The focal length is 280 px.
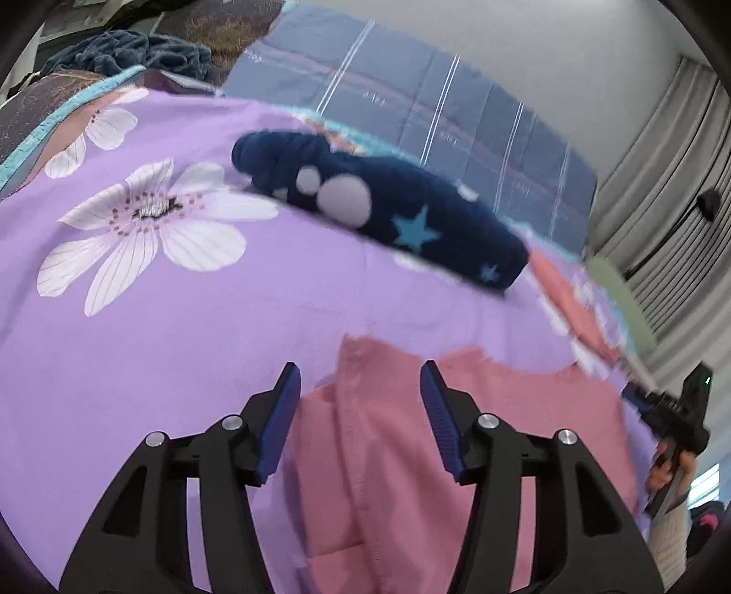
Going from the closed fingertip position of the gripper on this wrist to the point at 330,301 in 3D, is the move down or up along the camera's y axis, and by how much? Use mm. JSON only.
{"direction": "up", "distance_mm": 32}

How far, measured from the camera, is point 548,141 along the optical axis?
818 mm

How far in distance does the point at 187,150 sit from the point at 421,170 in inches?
11.70

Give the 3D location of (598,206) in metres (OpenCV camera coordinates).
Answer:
(1.180, -0.459, 0.990)

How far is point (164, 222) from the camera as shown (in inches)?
7.63

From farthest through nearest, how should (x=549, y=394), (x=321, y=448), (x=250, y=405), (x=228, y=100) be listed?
(x=228, y=100), (x=549, y=394), (x=321, y=448), (x=250, y=405)

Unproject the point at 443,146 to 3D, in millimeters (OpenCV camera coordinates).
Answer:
(233, -442, 717)

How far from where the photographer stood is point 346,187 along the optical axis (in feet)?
0.875

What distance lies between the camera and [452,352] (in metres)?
0.207

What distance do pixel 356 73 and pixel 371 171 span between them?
59.8 centimetres

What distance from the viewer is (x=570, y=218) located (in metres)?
0.916

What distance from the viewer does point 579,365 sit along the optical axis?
0.277m

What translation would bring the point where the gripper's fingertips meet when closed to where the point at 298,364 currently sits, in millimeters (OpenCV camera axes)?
(-38, 4, 27)

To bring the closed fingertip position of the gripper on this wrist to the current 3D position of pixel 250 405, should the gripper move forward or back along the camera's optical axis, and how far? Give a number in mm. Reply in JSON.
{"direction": "back", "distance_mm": 45}

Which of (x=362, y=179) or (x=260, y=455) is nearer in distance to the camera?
(x=260, y=455)

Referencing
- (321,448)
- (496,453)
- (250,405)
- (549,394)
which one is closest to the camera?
(496,453)

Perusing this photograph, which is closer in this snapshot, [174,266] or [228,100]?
[174,266]

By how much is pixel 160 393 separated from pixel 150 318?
1.92 inches

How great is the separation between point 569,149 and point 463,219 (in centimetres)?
111.8

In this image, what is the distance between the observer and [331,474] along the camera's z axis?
112 mm

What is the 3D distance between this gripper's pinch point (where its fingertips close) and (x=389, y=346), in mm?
52

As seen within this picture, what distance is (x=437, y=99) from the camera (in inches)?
26.77

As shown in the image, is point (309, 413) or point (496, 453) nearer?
point (496, 453)

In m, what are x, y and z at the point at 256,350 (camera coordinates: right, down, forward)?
(-0.061, 0.030, 0.151)

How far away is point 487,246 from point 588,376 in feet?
0.743

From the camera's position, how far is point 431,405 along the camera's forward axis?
0.100 metres

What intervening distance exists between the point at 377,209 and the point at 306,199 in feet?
0.252
